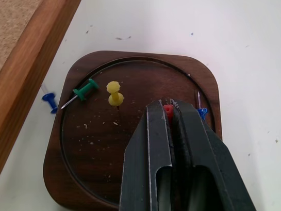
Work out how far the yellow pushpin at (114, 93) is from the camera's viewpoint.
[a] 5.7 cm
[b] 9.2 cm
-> [b]
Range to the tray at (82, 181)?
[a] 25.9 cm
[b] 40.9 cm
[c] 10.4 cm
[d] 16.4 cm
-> [c]
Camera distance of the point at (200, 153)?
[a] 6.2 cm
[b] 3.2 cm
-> [a]
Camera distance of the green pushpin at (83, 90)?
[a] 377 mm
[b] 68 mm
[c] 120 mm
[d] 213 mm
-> [c]
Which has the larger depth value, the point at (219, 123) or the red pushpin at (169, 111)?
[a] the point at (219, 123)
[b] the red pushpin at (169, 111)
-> [a]
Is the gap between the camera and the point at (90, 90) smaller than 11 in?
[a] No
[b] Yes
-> [b]
